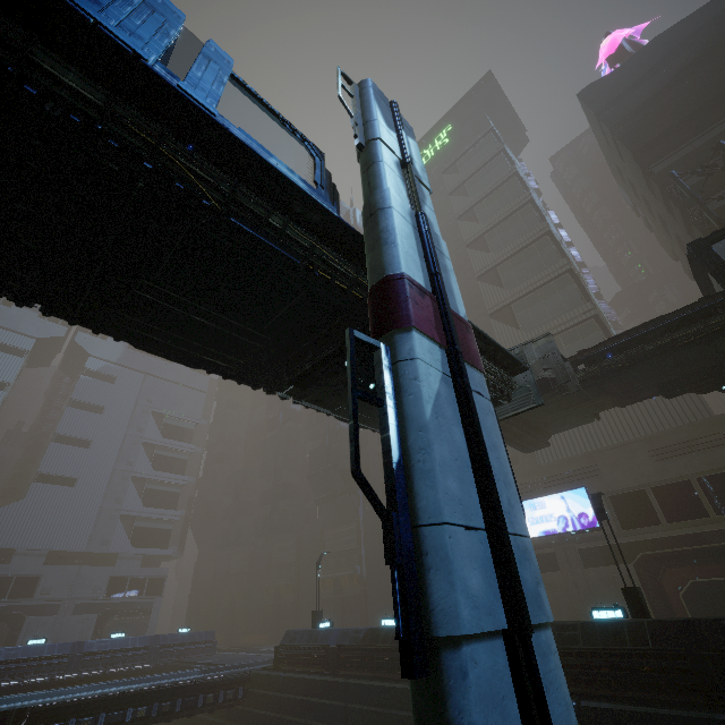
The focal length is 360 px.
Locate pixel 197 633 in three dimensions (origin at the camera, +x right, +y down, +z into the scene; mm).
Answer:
(-16426, 27037, 36125)

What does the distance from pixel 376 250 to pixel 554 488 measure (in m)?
30.2

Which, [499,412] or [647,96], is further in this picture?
[647,96]

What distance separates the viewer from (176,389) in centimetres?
7181

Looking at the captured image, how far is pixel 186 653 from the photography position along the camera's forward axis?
3444cm

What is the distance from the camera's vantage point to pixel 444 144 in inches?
2328

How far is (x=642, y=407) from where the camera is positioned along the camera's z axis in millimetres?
27047

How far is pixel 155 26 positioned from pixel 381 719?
25.6 meters

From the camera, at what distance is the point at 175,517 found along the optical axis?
203 feet

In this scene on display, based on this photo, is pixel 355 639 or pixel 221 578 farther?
pixel 221 578

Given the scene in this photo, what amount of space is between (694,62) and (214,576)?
85975 mm

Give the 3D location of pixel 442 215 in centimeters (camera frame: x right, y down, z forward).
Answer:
(1170, -2149, 5309)

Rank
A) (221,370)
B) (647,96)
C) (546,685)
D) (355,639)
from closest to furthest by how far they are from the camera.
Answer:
(546,685)
(221,370)
(355,639)
(647,96)

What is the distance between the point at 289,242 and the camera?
6551mm

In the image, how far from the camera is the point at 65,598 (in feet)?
159

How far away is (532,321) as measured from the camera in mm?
36875

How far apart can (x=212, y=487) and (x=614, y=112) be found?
77.4 meters

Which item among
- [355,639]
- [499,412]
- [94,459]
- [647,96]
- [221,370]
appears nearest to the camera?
[221,370]

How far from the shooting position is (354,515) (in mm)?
43438

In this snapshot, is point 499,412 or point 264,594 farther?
point 264,594

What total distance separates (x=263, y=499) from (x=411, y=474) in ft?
183

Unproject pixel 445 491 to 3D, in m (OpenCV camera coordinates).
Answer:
(0.88, 1.36, 3.84)

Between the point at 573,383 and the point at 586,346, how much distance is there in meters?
18.8
